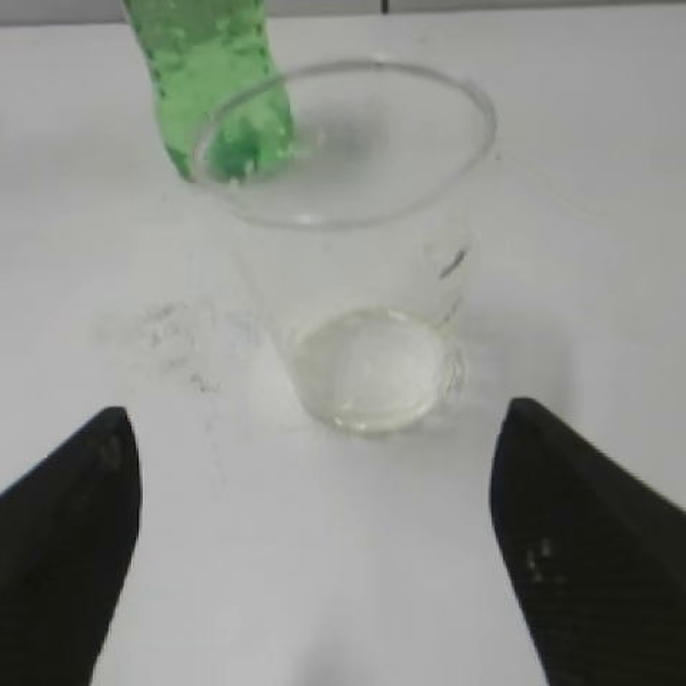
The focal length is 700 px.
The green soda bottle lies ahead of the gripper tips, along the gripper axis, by eight inches.
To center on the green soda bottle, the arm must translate left.
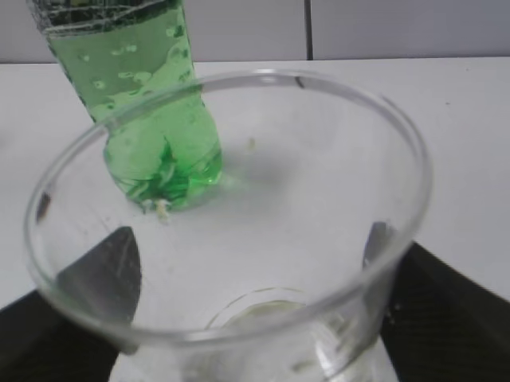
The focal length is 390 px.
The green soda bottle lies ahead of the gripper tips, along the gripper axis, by two inches.
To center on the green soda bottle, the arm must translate left.
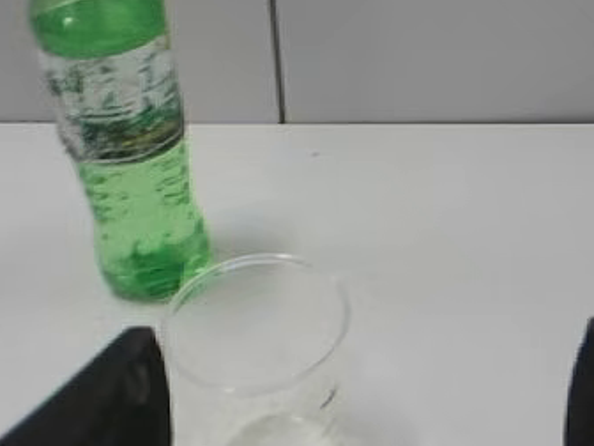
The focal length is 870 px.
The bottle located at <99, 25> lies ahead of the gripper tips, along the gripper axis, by eleven inches.
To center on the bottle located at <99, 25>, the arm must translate left.
